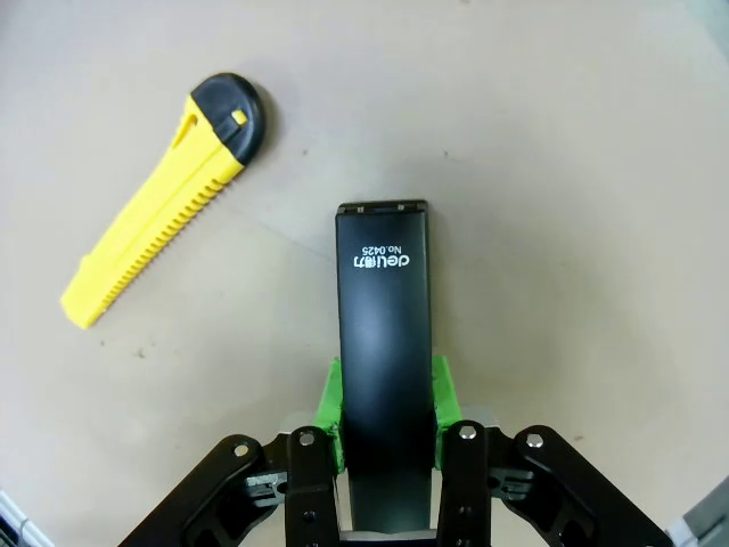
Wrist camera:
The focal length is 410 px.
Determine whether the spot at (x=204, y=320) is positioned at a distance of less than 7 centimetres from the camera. no
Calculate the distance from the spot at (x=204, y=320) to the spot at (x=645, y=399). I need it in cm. 20.2
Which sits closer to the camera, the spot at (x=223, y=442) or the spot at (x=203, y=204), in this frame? spot at (x=223, y=442)
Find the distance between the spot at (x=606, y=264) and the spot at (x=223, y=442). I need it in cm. 15.0
